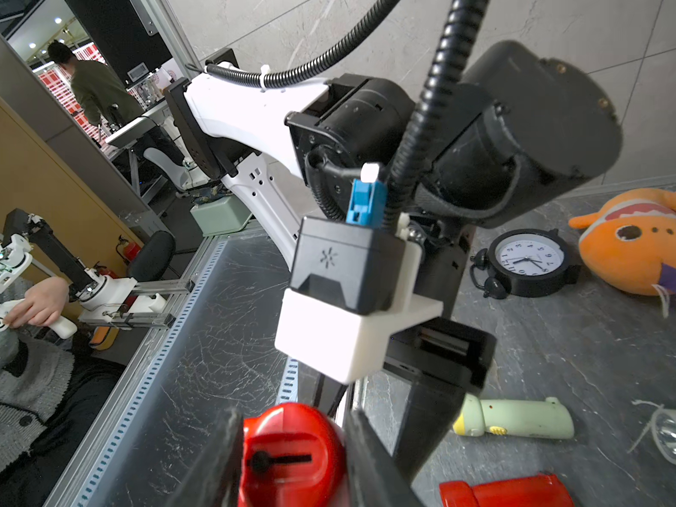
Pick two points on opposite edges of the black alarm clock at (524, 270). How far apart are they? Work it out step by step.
True span ≈ 10.7 cm
Edge pixels: (523, 229), (526, 297)
Span in the image = √((526 − 523)² + (297 − 229)²) = 68 px
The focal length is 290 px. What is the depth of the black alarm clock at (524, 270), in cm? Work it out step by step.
Distance = focal length × true span ÷ span in the image = 290 × 10.7 ÷ 68 = 45.6 cm
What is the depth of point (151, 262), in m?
1.231
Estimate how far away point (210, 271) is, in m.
0.861
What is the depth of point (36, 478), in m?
0.655
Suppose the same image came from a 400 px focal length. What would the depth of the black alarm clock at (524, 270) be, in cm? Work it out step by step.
Distance = focal length × true span ÷ span in the image = 400 × 10.7 ÷ 68 = 62.9 cm
